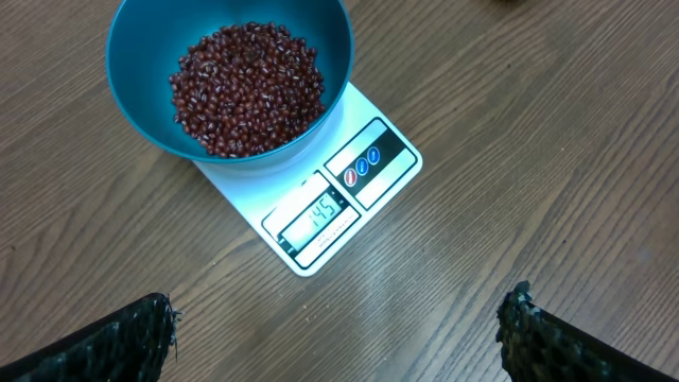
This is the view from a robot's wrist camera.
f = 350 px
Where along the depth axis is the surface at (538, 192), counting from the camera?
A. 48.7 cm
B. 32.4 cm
B
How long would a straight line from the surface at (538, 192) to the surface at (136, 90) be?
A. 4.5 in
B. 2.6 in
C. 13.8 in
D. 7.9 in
C
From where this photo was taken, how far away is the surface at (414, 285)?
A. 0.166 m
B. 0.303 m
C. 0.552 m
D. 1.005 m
B
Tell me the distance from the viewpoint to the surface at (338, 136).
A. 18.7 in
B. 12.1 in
B
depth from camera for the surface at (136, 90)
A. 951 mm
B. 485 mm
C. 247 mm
C
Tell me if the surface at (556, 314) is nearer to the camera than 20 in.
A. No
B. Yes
B
